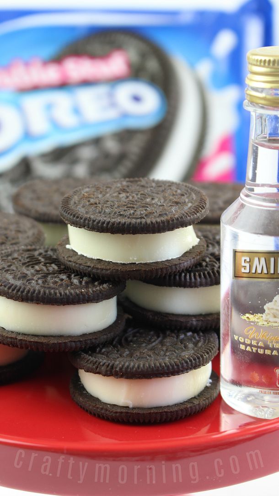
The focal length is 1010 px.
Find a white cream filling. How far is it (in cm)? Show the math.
Position in the image: (146, 388)
Edges: (86, 390), (205, 385)
Apparent span = √((205 − 86)² + (390 − 385)²) = 119 px
Actual span ≈ 3.8 cm
Depth = focal length × actual span / apparent span = 1010 × 3.8 / 119 = 32.3 cm
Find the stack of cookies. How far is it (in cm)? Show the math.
Position in the image: (150, 275)
Edges: (136, 180), (158, 420)
Apparent span = √((158 − 136)² + (420 − 180)²) = 241 px
Actual span ≈ 7.8 cm
Depth = focal length × actual span / apparent span = 1010 × 7.8 / 241 = 32.7 cm
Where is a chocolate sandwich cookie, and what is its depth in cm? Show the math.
Position in the image: (147, 376)
Edges: (71, 385), (211, 367)
Apparent span = √((211 − 71)² + (385 − 367)²) = 141 px
Actual span ≈ 4.5 cm
Depth = focal length × actual span / apparent span = 1010 × 4.5 / 141 = 32.2 cm
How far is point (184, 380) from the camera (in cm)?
32.4
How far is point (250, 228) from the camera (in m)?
0.309
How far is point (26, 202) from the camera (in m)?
0.414
